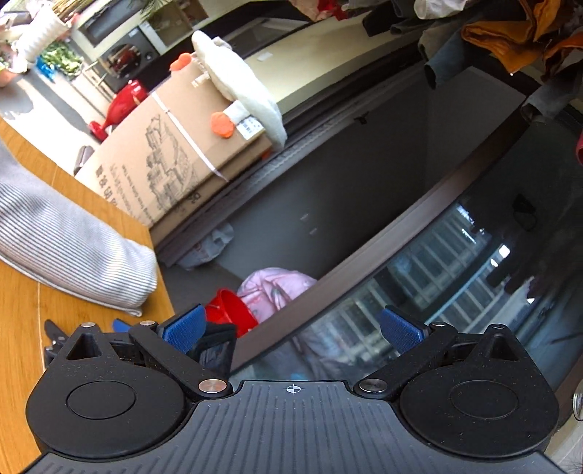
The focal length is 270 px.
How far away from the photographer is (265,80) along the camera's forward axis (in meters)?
1.340

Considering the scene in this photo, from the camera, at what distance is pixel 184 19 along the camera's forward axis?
2.770 metres

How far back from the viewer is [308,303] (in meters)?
0.816

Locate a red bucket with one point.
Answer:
(233, 317)

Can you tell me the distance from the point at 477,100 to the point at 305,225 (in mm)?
1881

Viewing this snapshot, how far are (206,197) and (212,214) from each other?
0.629 meters

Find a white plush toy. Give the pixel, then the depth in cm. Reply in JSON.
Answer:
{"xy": [237, 84], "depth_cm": 71.7}

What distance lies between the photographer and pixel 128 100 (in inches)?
62.46

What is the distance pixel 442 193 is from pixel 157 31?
4.154m

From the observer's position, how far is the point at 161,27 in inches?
105.11

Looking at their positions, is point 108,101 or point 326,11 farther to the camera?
point 108,101

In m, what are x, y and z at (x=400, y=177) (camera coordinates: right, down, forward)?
(1.040, -0.618, 2.432)

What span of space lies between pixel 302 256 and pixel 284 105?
1916mm

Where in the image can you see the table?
(22, 346)

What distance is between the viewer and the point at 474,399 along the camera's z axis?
0.154 feet

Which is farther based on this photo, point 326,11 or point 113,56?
point 113,56

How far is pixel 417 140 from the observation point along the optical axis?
84.63 inches

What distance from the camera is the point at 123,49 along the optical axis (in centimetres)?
246.2

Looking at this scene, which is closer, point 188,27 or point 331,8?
point 331,8

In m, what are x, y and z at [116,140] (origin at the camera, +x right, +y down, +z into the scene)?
(-0.687, -0.393, 0.858)
